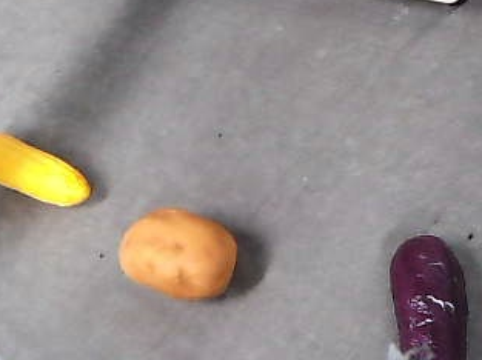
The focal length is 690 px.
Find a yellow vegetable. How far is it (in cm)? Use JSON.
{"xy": [14, 163], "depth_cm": 60.7}
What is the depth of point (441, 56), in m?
0.520
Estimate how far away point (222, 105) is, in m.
0.585
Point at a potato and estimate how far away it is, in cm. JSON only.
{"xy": [174, 251], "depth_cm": 47.4}
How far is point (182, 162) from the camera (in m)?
0.575
